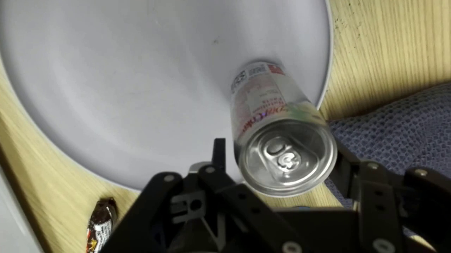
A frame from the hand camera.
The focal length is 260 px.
Question: Jaw opening for the silver Diet Coke can at column 260, row 95? Report lengths in centimeters. A rough figure will do. Answer in JSON.
Answer: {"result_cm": 5}

Question: Which one is closer to the lens, the silver Diet Coke can at column 260, row 95 or the grey round plate at column 134, row 88, in this image? Answer in JSON.
Answer: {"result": "silver Diet Coke can"}

